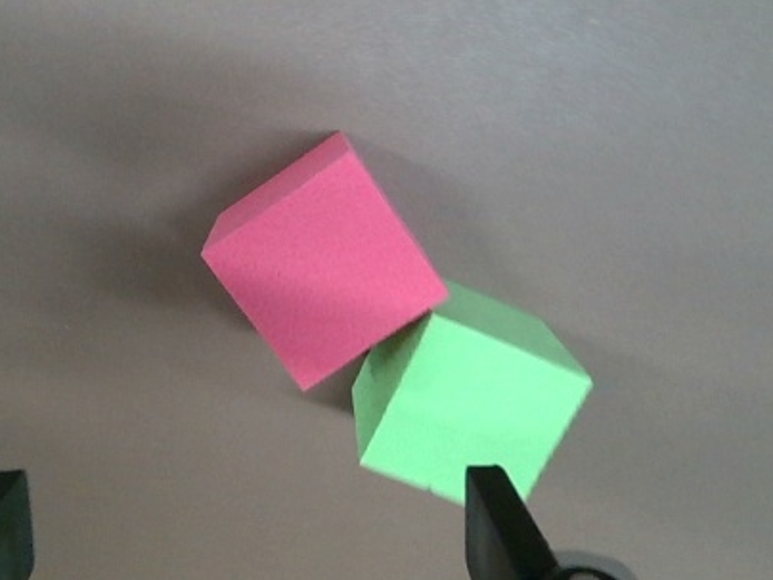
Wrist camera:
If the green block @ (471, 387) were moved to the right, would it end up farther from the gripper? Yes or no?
Yes.
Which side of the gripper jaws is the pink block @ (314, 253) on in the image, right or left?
Right.
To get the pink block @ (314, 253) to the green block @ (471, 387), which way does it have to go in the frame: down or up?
Down.
